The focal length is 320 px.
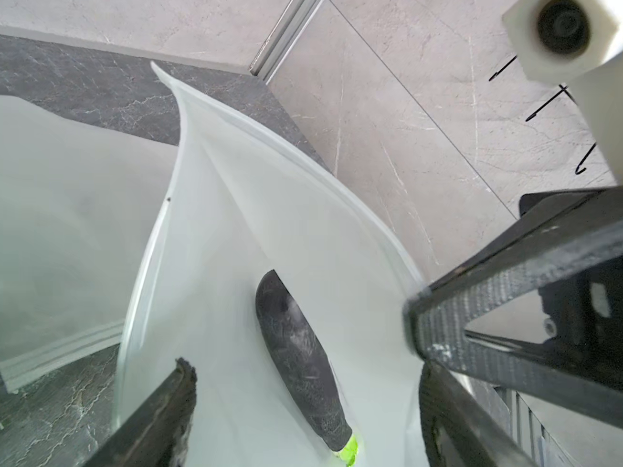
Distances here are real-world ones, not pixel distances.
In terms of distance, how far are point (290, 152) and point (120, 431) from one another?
6.9cm

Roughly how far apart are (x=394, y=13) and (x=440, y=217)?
1.127ft

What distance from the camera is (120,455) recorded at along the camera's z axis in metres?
0.066

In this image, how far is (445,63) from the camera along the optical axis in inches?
20.02

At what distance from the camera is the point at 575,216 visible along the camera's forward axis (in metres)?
0.096

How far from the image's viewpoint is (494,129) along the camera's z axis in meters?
0.504

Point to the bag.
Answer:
(272,208)

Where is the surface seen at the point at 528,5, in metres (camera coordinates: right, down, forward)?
(0.071, -0.070, 0.099)

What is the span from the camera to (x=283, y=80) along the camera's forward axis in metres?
0.657

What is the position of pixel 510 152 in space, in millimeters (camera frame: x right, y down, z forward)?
(315, -122, 502)

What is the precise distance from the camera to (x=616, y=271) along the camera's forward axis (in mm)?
95

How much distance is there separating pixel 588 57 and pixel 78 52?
0.449 m

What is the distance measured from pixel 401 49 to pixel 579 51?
511mm

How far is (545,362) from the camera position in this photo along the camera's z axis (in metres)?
0.096

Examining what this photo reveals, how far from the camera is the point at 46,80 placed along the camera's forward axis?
29.6cm

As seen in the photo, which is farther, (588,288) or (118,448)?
(588,288)

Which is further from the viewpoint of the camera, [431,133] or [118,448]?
[431,133]

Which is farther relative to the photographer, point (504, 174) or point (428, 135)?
point (428, 135)
